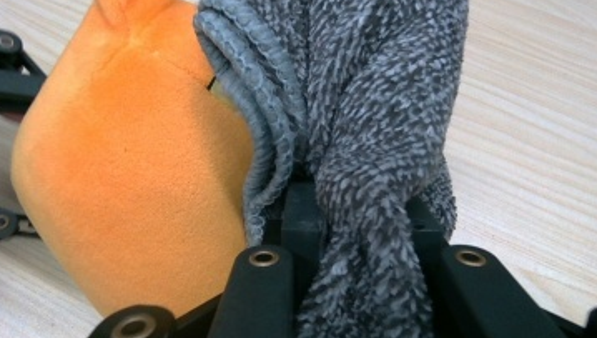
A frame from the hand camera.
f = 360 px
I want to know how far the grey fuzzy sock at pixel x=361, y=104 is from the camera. 8.3 centimeters
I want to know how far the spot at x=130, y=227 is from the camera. 10.0 centimeters
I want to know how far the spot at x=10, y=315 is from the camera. 16.9 centimeters
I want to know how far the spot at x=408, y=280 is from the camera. 6.7 centimeters
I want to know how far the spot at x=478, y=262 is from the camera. 7.1 centimeters
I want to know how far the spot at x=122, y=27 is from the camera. 10.0 centimeters
